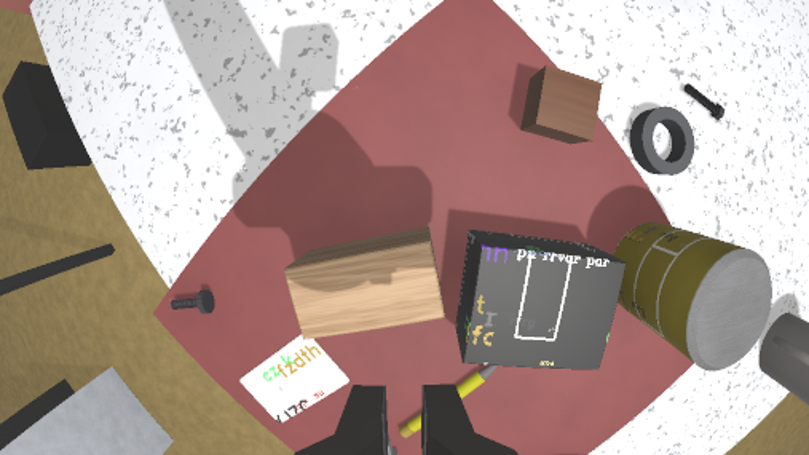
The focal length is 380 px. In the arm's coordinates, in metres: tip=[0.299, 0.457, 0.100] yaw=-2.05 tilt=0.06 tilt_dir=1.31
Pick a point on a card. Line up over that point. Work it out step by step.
Card: at (294, 379)
Where the gripper would land: (413, 305)
Gap right in the picture ≈ -0.099 m
Gap up in the picture ≈ -0.089 m
Picture right, in the arm's axes = (cos(yaw), sin(yaw)) = (cos(-2.05), sin(-2.05)) = (-0.461, -0.887)
Picture up, in the arm's axes = (-sin(yaw), cos(yaw)) = (0.887, -0.461)
Move = gap right × picture right + gap up × picture up = -0.099 × (-0.461, -0.887) + (-0.089) × (0.887, -0.461) = (-0.033, 0.129) m
New position = tip + move = (0.299, 0.457) + (-0.033, 0.129) = (0.266, 0.586) m
Length of the move = √((-0.033)² + 0.129²) = 0.133 m
Already lined up (within 0.02 m)? 0.133 ≥ 0.02, so no
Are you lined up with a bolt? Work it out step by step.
Bolt: at (201, 302)
Where the gripper would land: (413, 305)
Gap right in the picture ≈ -0.163 m
Gap up in the picture ≈ -0.017 m
Picture right, in the arm's axes = (cos(yaw), sin(yaw)) = (cos(-2.05), sin(-2.05)) = (-0.461, -0.887)
Picture up, in the arm's axes = (-sin(yaw), cos(yaw)) = (0.887, -0.461)
Move = gap right × picture right + gap up × picture up = -0.163 × (-0.461, -0.887) + (-0.017) × (0.887, -0.461) = (0.060, 0.152) m
New position = tip + move = (0.299, 0.457) + (0.060, 0.152) = (0.359, 0.609) m
Length of the move = √(0.060² + 0.152²) = 0.163 m
Lined up (within 0.02 m)? 0.163 ≥ 0.02, so no
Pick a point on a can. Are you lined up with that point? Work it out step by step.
Can: at (694, 292)
Where the gripper would land: (413, 305)
Gap right in the picture ≈ 0.150 m
Gap up in the picture ≈ 0.020 m
Picture right, in the arm's axes = (cos(yaw), sin(yaw)) = (cos(-2.05), sin(-2.05)) = (-0.461, -0.887)
Picture up, in the arm's axes = (-sin(yaw), cos(yaw)) = (0.887, -0.461)
Move = gap right × picture right + gap up × picture up = 0.150 × (-0.461, -0.887) + 0.020 × (0.887, -0.461) = (-0.051, -0.142) m
New position = tip + move = (0.299, 0.457) + (-0.051, -0.142) = (0.248, 0.315) m
Length of the move = √((-0.051)² + (-0.142)²) = 0.151 m
Lined up (within 0.02 m)? 0.151 ≥ 0.02, so no
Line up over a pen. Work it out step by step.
Pen: at (465, 391)
Where the gripper would land: (413, 305)
Gap right in the picture ≈ 0.039 m
Gap up in the picture ≈ -0.089 m
Picture right, in the arm's axes = (cos(yaw), sin(yaw)) = (cos(-2.05), sin(-2.05)) = (-0.461, -0.887)
Picture up, in the arm's axes = (-sin(yaw), cos(yaw)) = (0.887, -0.461)
Move = gap right × picture right + gap up × picture up = 0.039 × (-0.461, -0.887) + (-0.089) × (0.887, -0.461) = (-0.097, 0.006) m
New position = tip + move = (0.299, 0.457) + (-0.097, 0.006) = (0.202, 0.463) m
Length of the move = √((-0.097)² + 0.006²) = 0.097 m
Already lined up (within 0.02 m)? 0.097 ≥ 0.02, so no
